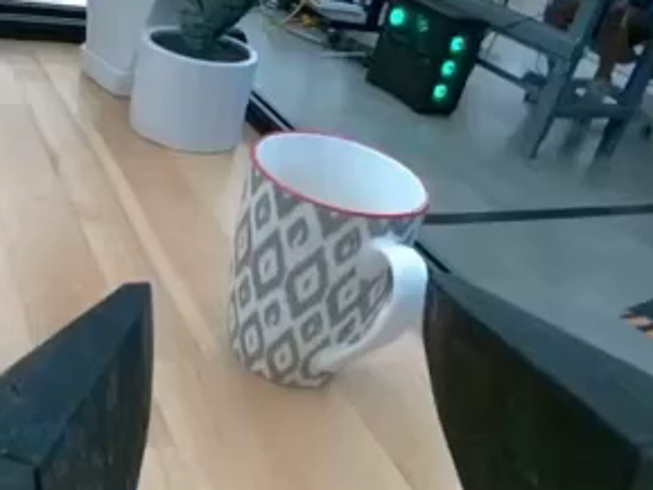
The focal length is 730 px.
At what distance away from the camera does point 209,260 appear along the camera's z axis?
0.444m

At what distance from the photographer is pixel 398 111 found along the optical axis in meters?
3.168

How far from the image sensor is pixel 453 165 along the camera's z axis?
2.779 meters

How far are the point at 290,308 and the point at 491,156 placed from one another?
2743mm

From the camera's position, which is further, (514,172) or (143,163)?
(514,172)

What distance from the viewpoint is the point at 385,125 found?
2.982 m

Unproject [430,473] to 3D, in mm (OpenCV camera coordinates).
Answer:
(45, 103, 346)

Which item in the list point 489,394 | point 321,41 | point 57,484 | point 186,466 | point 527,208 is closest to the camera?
point 57,484

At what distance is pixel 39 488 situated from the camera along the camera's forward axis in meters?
0.059

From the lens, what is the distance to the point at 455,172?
8.918 feet

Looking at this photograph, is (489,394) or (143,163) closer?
(489,394)

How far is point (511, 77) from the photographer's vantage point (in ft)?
12.196

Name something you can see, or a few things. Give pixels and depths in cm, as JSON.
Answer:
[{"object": "grey-diamond patterned mug", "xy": [324, 281], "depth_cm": 33.9}]

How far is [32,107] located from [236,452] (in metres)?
0.368

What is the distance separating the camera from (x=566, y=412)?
0.241 feet

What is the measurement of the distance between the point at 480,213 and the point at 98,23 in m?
1.987

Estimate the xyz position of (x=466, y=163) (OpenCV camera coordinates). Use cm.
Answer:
(51.1, -30.9, 283.8)

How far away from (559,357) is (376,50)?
11.153 feet
